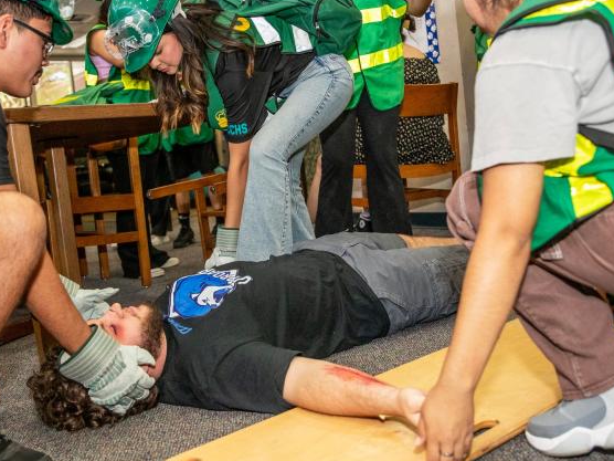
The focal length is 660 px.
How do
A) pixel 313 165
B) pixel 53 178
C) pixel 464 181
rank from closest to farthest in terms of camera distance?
pixel 464 181 → pixel 53 178 → pixel 313 165

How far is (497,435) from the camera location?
1255 millimetres

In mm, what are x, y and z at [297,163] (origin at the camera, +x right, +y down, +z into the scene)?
(-35, -241, 2336)

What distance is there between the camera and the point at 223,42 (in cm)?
210

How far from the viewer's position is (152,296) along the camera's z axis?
3.09 meters

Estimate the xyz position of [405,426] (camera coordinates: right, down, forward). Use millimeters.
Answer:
(194, 386, 1333)

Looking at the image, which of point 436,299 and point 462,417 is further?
point 436,299

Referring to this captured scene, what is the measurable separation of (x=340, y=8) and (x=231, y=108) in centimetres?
51

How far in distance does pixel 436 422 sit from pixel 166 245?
4208 mm

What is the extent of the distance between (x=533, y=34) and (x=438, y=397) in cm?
55

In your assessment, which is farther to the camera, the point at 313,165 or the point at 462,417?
the point at 313,165

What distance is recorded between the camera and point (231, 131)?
2.20 meters

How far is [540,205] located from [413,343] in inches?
39.1

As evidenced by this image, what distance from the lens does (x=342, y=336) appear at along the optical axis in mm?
1906

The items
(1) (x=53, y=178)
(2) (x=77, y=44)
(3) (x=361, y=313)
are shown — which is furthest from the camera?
(2) (x=77, y=44)

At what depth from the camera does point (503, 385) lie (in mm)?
1480

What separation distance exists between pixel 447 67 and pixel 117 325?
310 centimetres

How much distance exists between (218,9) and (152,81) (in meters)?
0.33

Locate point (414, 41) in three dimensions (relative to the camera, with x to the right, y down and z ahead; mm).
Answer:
(696, -1229, 4272)

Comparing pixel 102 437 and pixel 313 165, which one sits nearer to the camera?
pixel 102 437

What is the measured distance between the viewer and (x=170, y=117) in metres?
2.17

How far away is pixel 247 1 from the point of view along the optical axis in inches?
84.4

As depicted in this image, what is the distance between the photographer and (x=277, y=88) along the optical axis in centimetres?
227
